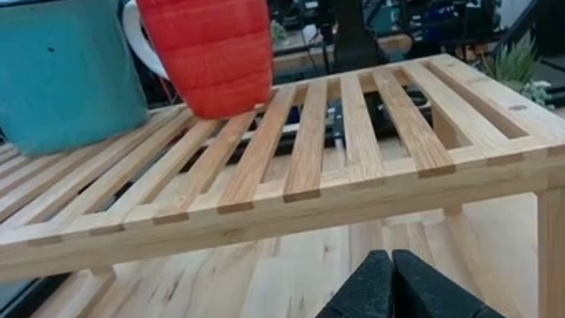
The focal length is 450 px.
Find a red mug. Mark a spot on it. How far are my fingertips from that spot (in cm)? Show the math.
Where the fingertips would meet: at (388, 270), depth ≈ 11.0 cm
Red mug: at (198, 4), depth ≈ 30.6 cm
Ahead = object depth - fingertip depth = 30.6 - 11.0 = 19.6 cm
Right of the fingertips ≈ -11.3 cm
Down from the fingertips ≈ -14.9 cm
Total distance = sqrt(ahead^2 + right^2 + down^2) = sqrt(19.6^2 + (-11.3)^2 + (-14.9)^2) = 27.1 cm
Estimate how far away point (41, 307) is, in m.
0.505
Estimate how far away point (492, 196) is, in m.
0.197
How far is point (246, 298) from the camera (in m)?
0.457
